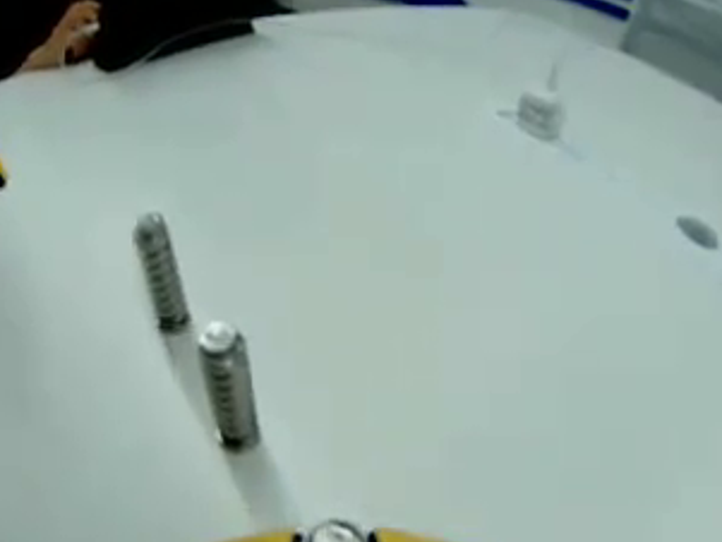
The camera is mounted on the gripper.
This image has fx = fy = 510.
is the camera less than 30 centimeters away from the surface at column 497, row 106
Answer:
no
